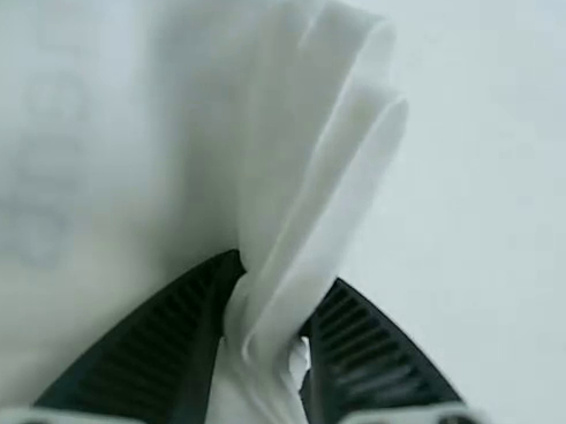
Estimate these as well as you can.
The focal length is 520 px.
The depth of the spot at (560, 89) is 23.9 centimeters.
Of the two, the spot at (401, 272) and the spot at (240, 285), the farther is the spot at (401, 272).
Looking through the camera, the spot at (552, 186) is about 23.0 centimeters away.
The spot at (511, 136) is at a depth of 22.3 centimeters.
